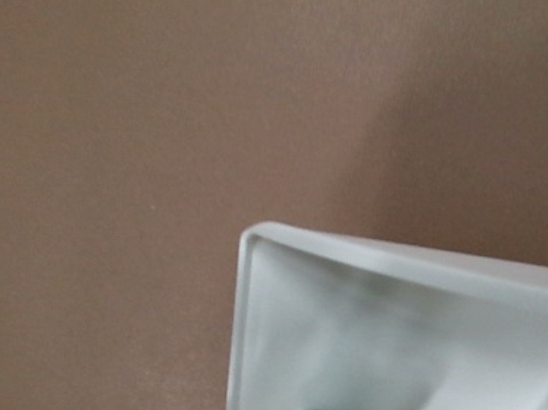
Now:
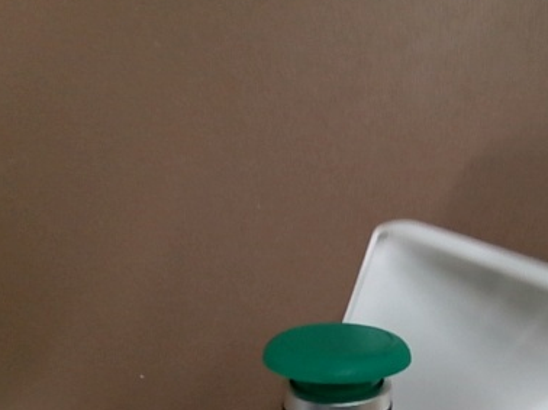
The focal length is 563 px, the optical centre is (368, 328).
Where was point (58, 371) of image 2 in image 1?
out of view
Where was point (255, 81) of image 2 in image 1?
[112, 59]
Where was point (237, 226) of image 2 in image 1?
[133, 230]
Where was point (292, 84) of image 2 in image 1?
[154, 54]
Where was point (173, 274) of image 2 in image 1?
[79, 294]
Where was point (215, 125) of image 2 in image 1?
[80, 119]
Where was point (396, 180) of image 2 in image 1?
[297, 144]
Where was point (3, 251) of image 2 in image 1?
out of view
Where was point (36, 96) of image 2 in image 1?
out of view
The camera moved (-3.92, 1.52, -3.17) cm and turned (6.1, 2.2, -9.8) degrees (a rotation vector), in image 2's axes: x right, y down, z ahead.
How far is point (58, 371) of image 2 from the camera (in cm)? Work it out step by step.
Same point in image 1: out of view, so can't triangulate
Depth by eye ≈ 28.4 cm
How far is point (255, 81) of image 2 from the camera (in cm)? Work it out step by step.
Same point in image 1: (112, 59)
Lens distortion: small
Without the rotation = (112, 59) rotated by (-6.1, -2.2, 9.8) degrees = (142, 86)
Disparity in x = 142 - 255 = -113 px
Pixels from centre = 142 - 368 = -226 px
Depth = (focal length × move right - pixels from centre × move ahead) / disparity = (563 × (-3.92) - (-226) × (-3.17)) / (-113) = (-2206.96 - 716.42) / (-113) = -2923.38 / (-113) = 25.9 cm
